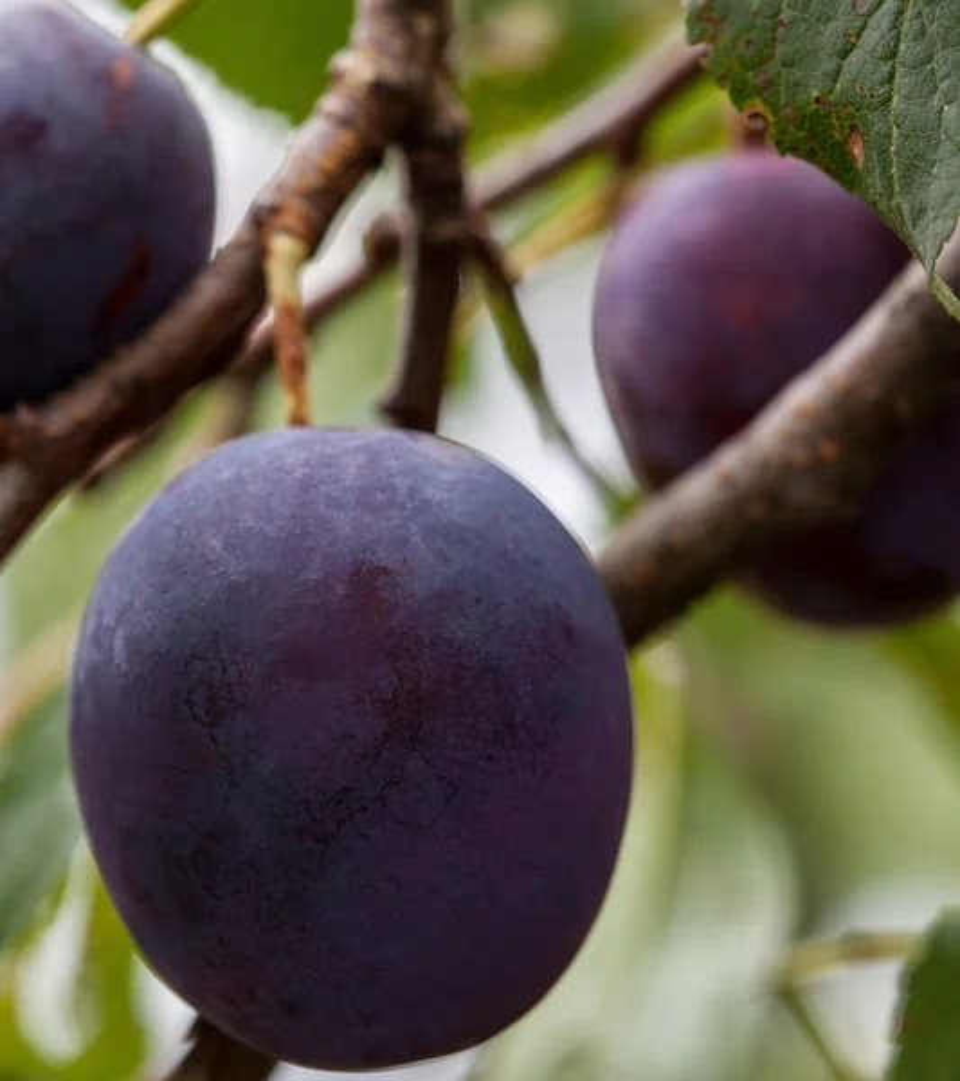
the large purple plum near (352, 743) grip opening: 0.040 m
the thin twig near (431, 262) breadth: 0.004 m
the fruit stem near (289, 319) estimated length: 0.013 m
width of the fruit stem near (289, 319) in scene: 0.002 m
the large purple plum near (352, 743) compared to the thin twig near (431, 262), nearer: the large purple plum
